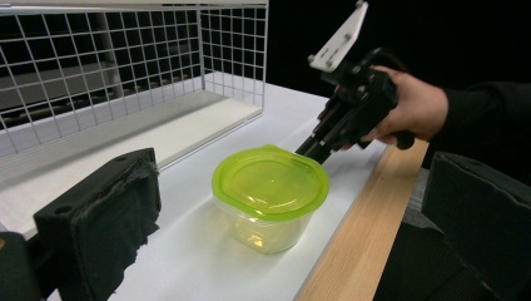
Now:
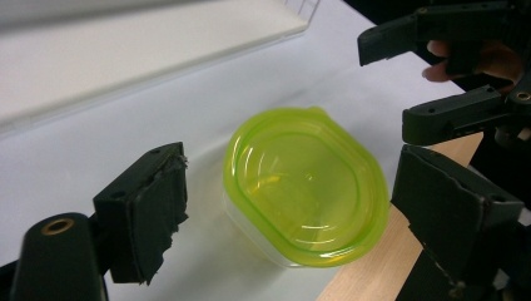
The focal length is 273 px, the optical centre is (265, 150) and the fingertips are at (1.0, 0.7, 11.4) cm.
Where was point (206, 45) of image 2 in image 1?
[191, 139]
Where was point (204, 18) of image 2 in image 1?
[187, 124]
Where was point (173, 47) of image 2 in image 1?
[168, 145]
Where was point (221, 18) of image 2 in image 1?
[198, 121]
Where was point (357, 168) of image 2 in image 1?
[303, 168]
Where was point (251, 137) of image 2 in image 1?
[226, 171]
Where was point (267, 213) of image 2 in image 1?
[245, 202]
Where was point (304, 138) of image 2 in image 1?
[263, 163]
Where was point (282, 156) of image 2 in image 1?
[250, 175]
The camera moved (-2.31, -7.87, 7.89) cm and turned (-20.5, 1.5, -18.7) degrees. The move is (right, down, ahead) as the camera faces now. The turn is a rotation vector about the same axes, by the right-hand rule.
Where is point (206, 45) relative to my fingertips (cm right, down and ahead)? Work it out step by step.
Same point in image 1: (191, 139)
Lens distortion: small
With the camera's turn undone = (191, 139) rotated by (20.5, -1.5, 18.7) degrees = (201, 8)
Disparity in y = 8 - 45 = -37 px
Pixels from centre = 8 - 150 = -142 px
Depth = (focal length × move down - pixels from centre × move ahead) / disparity = (273 × (-7.87) - (-142) × 7.89) / (-37) = (-2148.51 - (-1120.38)) / (-37) = -1028.13 / (-37) = 27.8 cm
Right of the camera = (x - centre x) × depth / focal length = (206 - 265) × 27.8 / 273 = -6.0 cm
Down from the camera = (y - centre y) × depth / focal length = (45 - 150) × 27.8 / 273 = -10.7 cm
Offset = (right, down, depth) - fingertips = (-6.0, -10.7, 27.8) - (1.0, 0.7, 11.4) = (-7.0, -11.4, 16.4) cm
Between the fingers? no
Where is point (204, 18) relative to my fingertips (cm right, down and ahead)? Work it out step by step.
Same point in image 1: (187, 124)
Lens distortion: small
With the camera's turn undone = (187, 124) rotated by (20.5, -1.5, 18.7) degrees = (200, -11)
Disparity in y = -11 - 18 = -29 px
Pixels from centre = -11 - 150 = -161 px
Depth = (focal length × move down - pixels from centre × move ahead) / disparity = (273 × (-7.87) - (-161) × 7.89) / (-29) = (-2148.51 - (-1270.29)) / (-29) = -878.22 / (-29) = 30.3 cm
Right of the camera ≈ -6.8 cm
Down from the camera ≈ -14.8 cm
Offset = (right, down, depth) - fingertips = (-6.8, -14.8, 30.3) - (1.0, 0.7, 11.4) = (-7.8, -15.5, 18.9) cm
Between the fingers? no
